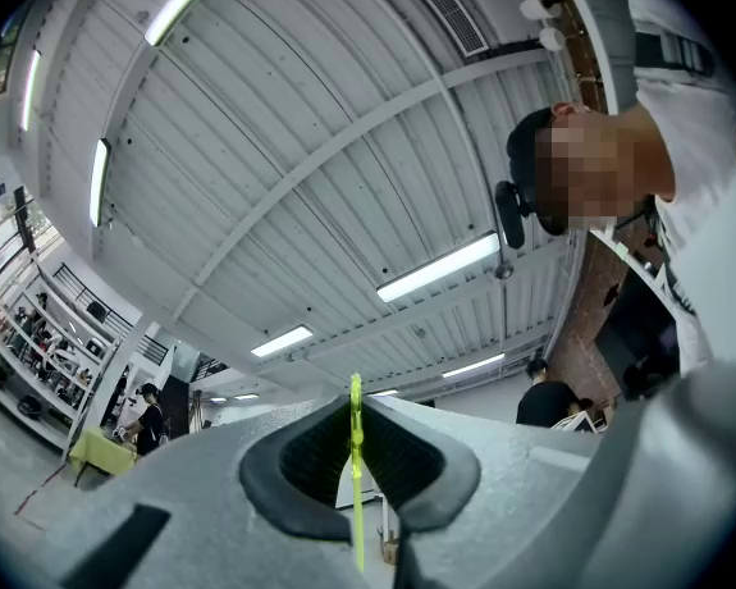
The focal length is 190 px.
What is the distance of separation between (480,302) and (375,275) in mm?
1672

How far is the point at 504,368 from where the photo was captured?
4.208m

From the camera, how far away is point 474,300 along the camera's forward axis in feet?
8.653

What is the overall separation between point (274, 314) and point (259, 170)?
6.245 ft

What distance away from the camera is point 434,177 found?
153.3cm

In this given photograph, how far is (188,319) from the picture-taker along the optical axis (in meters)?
2.645

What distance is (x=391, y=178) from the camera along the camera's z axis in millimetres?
1540

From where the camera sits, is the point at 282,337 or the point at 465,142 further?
the point at 282,337

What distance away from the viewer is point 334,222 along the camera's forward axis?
1779 millimetres

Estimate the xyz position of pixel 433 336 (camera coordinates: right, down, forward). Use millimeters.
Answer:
(1117, 702, 3188)

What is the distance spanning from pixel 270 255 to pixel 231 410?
19.797 ft

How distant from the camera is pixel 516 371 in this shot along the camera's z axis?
4103 mm

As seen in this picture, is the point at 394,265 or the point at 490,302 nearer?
the point at 394,265

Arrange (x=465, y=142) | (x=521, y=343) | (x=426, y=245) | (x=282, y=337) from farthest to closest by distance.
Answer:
(x=521, y=343)
(x=282, y=337)
(x=426, y=245)
(x=465, y=142)

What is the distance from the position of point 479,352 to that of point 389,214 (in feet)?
11.064

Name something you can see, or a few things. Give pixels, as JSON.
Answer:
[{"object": "stick", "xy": [357, 476]}]

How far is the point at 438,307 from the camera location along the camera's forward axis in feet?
7.859

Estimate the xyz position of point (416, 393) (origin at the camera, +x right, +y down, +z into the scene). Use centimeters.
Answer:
(132.8, 263.7, 475.9)
